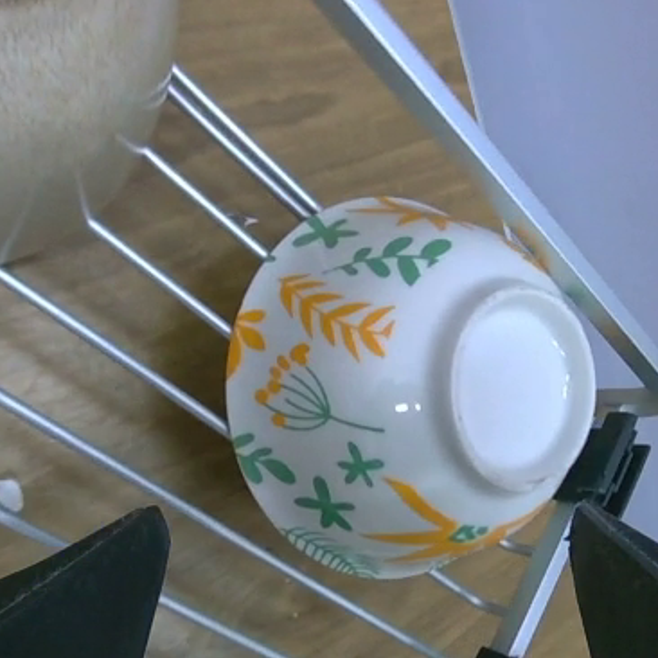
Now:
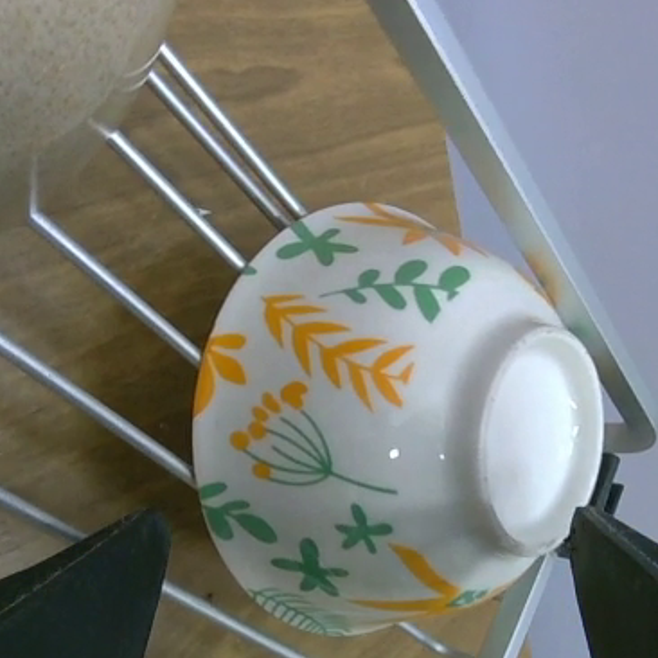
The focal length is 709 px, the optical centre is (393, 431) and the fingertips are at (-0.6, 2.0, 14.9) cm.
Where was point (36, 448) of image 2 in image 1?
[118, 417]
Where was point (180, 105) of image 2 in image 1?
[219, 133]
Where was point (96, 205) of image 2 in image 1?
[161, 221]
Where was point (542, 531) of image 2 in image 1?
[530, 470]
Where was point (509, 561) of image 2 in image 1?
[501, 499]
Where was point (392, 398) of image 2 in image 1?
[376, 350]
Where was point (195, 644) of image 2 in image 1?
[256, 591]
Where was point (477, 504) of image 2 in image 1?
[454, 440]
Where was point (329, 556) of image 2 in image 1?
[336, 492]
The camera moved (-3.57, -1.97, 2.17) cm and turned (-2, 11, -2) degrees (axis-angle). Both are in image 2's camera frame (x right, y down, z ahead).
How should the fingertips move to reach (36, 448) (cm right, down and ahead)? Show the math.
In image 1: (118, 417)
Lens distortion: small
Corrected for the turn = (118, 417) rotated by (2, -11, 2) degrees = (-53, 376)
Disparity in x = -53 − 36 = -89 px
Pixels from centre = -53 − 393 = -446 px
Depth = (focal length × move right − pixels from centre × move ahead) / disparity = (709 × (-3.57) − (-446) × 2.17) / (-89) = (-2531.13 − (-967.82)) / (-89) = -1563.31 / (-89) = 17.6 cm
Right of the camera = (x − centre x) × depth / focal length = (36 − 393) × 17.6 / 709 = -8.9 cm
Down from the camera = (y − centre y) × depth / focal length = (448 − 431) × 17.6 / 709 = 0.4 cm
Offset = (right, down, depth) − fingertips = (-8.9, 0.4, 17.6) − (-0.6, 2.0, 14.9) = (-8.3, -1.6, 2.7) cm
Would closing now pinch that exact spot? no
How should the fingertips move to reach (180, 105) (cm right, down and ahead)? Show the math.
In image 1: (219, 133)
Lens distortion: small
Corrected for the turn = (219, 133) rotated by (2, -11, 2) degrees = (74, 73)
Disparity in x = 74 − 180 = -106 px
Pixels from centre = 74 − 393 = -319 px
Depth = (focal length × move right − pixels from centre × move ahead) / disparity = (709 × (-3.57) − (-319) × 2.17) / (-106) = (-2531.13 − (-692.23)) / (-106) = -1838.9 / (-106) = 17.3 cm
Right of the camera = (x − centre x) × depth / focal length = (180 − 393) × 17.3 / 709 = -5.2 cm
Down from the camera = (y − centre y) × depth / focal length = (105 − 431) × 17.3 / 709 = -8.0 cm
Offset = (right, down, depth) − fingertips = (-5.2, -8.0, 17.3) − (-0.6, 2.0, 14.9) = (-4.6, -10.0, 2.4) cm
Would closing now pinch that exact spot? no
